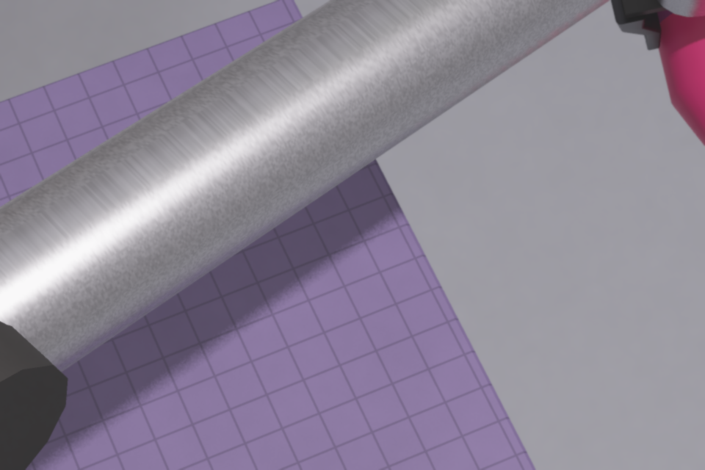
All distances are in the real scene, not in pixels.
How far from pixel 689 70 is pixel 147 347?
0.302 metres

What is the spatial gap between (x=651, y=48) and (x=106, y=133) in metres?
0.294

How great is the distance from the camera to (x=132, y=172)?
0.688 metres

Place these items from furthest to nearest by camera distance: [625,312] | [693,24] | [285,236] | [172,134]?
[625,312] → [285,236] → [693,24] → [172,134]

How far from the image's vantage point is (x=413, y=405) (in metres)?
1.094

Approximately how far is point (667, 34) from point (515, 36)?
0.329 meters

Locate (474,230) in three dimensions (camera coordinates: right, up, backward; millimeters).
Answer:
(116, 4, -2098)

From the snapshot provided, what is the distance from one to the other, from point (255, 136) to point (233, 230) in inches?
1.21

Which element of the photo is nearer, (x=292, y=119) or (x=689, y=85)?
(x=292, y=119)

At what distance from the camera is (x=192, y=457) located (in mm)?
1082

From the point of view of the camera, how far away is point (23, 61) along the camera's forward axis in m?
2.191

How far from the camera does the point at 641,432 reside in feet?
6.559

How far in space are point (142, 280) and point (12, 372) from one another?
0.207ft

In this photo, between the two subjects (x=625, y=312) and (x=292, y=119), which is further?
(x=625, y=312)

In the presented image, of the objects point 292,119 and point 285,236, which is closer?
point 292,119

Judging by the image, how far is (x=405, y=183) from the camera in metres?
2.123

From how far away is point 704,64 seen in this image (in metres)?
1.052

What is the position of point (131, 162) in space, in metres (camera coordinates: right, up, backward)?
(-0.069, 0.023, -0.690)

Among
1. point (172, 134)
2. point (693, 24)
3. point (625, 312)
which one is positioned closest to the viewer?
point (172, 134)

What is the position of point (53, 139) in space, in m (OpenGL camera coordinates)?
(-0.158, 0.050, -1.168)

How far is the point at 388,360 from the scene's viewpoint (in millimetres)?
1106

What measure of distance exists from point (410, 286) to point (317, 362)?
0.064 meters

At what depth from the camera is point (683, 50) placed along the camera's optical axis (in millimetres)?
1062
